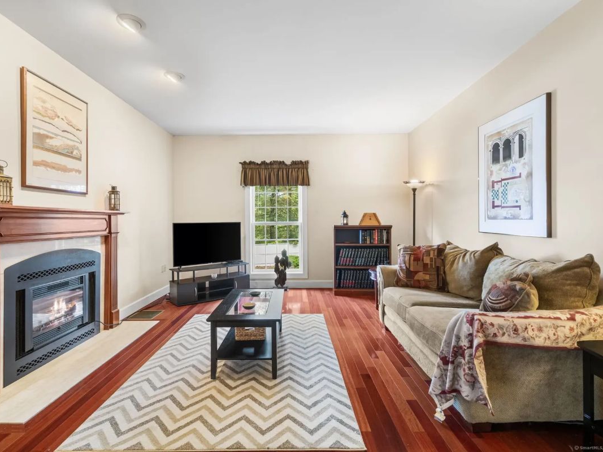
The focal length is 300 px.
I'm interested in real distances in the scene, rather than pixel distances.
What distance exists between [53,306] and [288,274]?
11.1 feet

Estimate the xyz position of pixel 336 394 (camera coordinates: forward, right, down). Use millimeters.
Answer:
(2120, 242, 1181)

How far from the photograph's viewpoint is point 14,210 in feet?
6.83

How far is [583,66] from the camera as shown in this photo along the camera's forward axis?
2.12m

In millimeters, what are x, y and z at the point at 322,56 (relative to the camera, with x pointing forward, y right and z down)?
(2747, 191, -1545)

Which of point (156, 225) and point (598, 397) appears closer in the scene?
point (598, 397)

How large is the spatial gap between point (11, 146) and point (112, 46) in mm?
1144

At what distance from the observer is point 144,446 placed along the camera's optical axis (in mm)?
1603

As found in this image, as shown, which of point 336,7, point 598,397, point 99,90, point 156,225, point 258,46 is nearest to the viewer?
point 598,397

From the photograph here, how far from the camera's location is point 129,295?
3.82 metres

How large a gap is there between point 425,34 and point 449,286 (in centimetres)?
233

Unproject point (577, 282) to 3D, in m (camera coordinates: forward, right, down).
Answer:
(1.94, 1.72, 0.35)

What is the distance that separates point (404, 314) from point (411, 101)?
106 inches

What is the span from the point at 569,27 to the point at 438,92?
142cm

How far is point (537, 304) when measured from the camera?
1.95 metres

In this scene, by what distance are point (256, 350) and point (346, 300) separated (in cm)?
236

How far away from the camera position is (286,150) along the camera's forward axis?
5.27 meters

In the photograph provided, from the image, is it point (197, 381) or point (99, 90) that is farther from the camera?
point (99, 90)

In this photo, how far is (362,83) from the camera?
10.8ft

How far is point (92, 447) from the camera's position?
1.58m

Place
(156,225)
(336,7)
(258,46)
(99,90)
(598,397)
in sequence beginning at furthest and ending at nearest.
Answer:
1. (156,225)
2. (99,90)
3. (258,46)
4. (336,7)
5. (598,397)

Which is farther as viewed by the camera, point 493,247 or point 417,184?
point 417,184

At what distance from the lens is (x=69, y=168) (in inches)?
109
